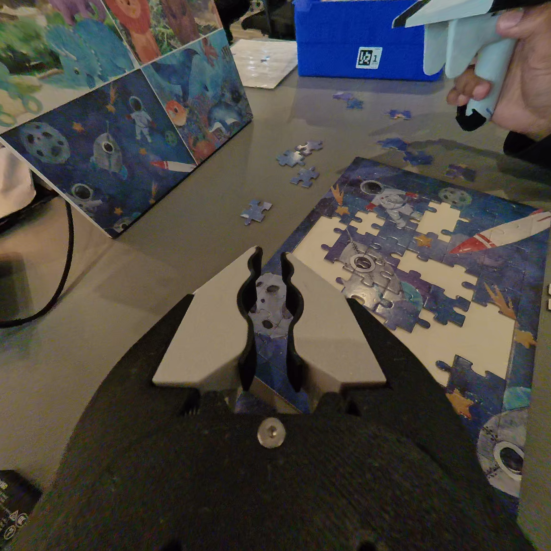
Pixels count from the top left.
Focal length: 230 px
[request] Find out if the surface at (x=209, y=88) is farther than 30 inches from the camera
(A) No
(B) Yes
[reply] A
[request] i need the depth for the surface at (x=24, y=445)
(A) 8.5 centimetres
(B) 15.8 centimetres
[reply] B
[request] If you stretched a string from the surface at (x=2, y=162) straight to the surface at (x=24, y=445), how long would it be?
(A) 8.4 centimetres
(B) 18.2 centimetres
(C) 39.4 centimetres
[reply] C
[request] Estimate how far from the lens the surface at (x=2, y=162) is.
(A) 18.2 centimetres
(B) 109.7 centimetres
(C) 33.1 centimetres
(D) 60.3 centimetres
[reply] C
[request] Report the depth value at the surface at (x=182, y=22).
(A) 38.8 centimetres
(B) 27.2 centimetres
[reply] B
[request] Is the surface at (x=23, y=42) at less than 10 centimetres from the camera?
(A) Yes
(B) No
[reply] B
